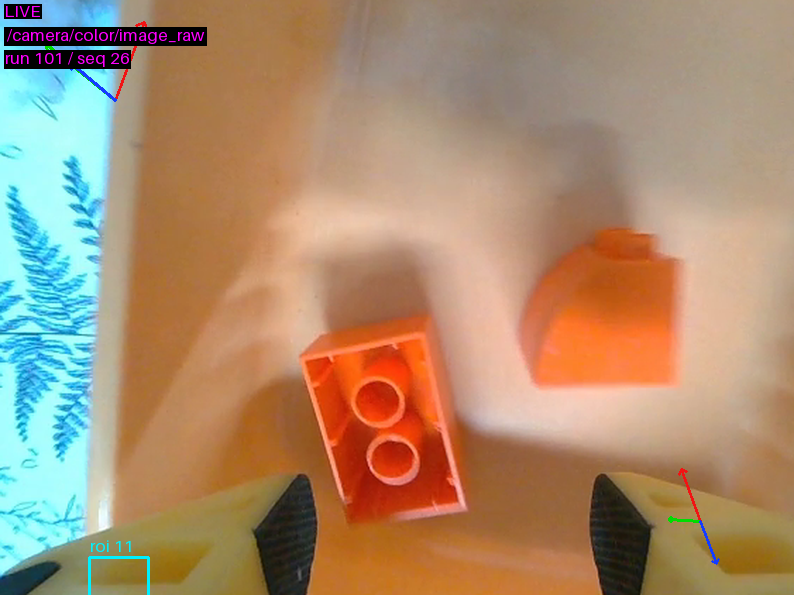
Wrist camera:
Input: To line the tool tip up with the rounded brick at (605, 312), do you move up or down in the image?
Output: up
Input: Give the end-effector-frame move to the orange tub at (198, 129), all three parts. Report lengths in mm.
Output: left: 46; up: 56; forward: 32
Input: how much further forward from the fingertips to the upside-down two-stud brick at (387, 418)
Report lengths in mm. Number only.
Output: 40
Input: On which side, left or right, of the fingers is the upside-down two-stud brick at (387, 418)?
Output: left
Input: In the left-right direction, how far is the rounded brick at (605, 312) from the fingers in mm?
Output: right: 33
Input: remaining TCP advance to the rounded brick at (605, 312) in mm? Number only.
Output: 36
